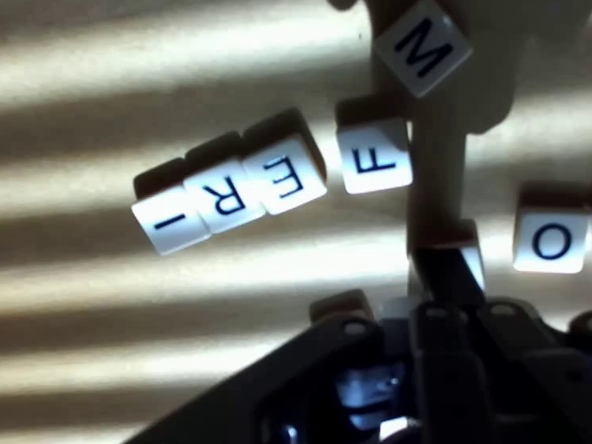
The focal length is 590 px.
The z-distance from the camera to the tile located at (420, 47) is 145 millimeters.
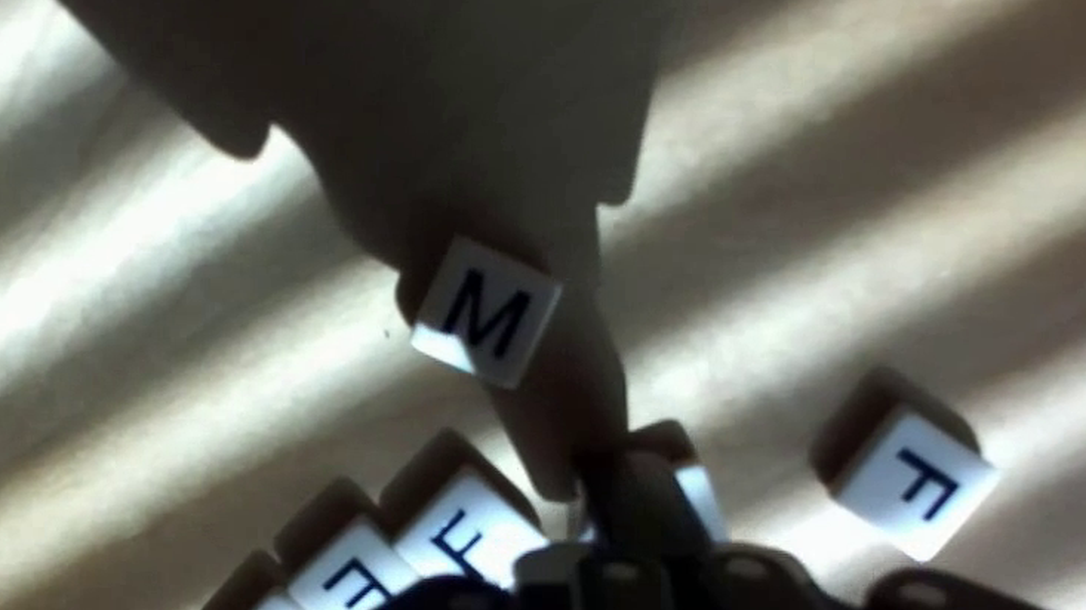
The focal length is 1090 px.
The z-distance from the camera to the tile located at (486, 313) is 165 millimeters.
